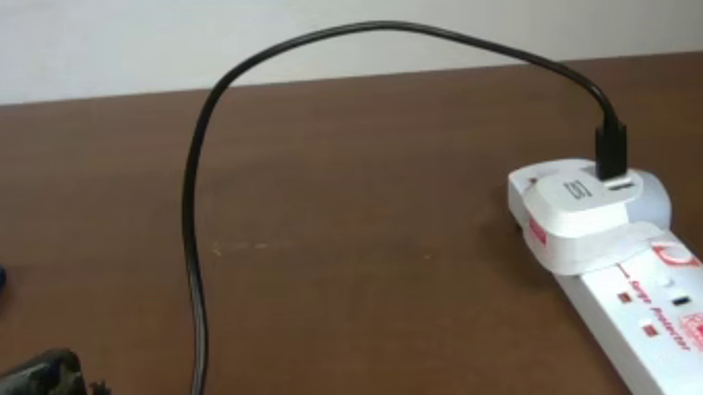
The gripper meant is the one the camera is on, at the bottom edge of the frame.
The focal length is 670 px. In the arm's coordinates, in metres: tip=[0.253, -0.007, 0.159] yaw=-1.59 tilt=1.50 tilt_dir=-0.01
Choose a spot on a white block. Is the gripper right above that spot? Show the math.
White block: at (588, 203)
Going straight down, the gripper lands: below the picture
Offset right in the picture ≈ 0.070 m
Offset up in the picture ≈ 0.200 m
Picture right, in the arm's axes = (cos(yaw), sin(yaw)) = (cos(-1.59), sin(-1.59)) = (-0.019, -1.000)
Picture up, in the arm's axes = (-sin(yaw), cos(yaw)) = (1.000, -0.019)
Move = offset right · picture right + offset up · picture up = 0.070 · (-0.019, -1.000) + 0.200 · (1.000, -0.019) = (0.199, -0.074) m
New position = tip + move = (0.253, -0.007) + (0.199, -0.074) = (0.452, -0.081) m
Length of the move = √(0.199² + (-0.074)²) = 0.212 m
Lined up (within 0.02 m)? 0.212 ≥ 0.02, so no
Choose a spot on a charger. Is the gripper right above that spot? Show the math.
Charger: at (195, 269)
Going straight down, the gripper lands: below the picture
Offset right in the picture ≈ -0.145 m
Offset up in the picture ≈ 0.236 m
Picture right, in the arm's axes = (cos(yaw), sin(yaw)) = (cos(-1.59), sin(-1.59)) = (-0.019, -1.000)
Picture up, in the arm's axes = (-sin(yaw), cos(yaw)) = (1.000, -0.019)
Move = offset right · picture right + offset up · picture up = -0.145 · (-0.019, -1.000) + 0.236 · (1.000, -0.019) = (0.239, 0.141) m
New position = tip + move = (0.253, -0.007) + (0.239, 0.141) = (0.492, 0.134) m
Length of the move = √(0.239² + 0.141²) = 0.277 m
Lined up (within 0.02 m)? 0.277 ≥ 0.02, so no
